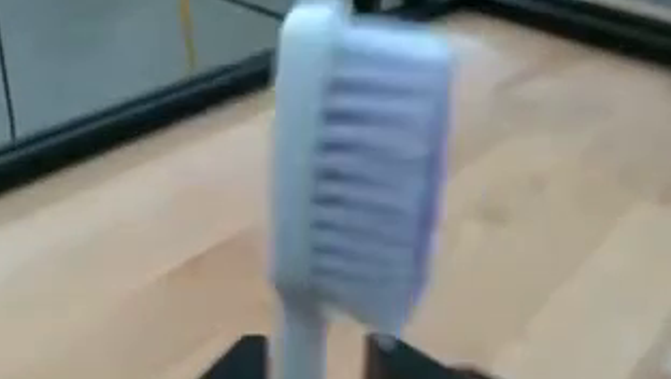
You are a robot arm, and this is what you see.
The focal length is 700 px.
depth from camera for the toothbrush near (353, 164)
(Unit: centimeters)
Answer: 8.9 cm
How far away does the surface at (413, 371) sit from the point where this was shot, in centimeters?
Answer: 9.0 cm
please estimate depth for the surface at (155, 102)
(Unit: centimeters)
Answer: 44.6 cm
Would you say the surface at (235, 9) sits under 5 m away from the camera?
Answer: yes
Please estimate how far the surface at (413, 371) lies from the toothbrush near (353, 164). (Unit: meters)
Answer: 0.028 m
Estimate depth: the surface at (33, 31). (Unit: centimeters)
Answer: 289.8 cm
